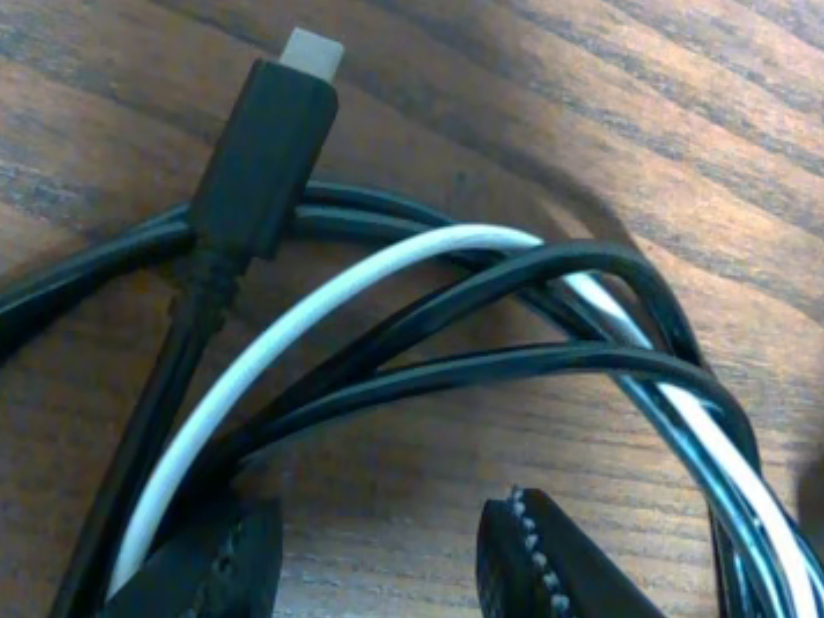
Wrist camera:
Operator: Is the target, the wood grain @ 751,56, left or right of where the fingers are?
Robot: right
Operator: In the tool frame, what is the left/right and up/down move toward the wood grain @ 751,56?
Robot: 6.6 cm to the right and 4.7 cm up
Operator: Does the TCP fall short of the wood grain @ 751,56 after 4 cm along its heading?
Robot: yes
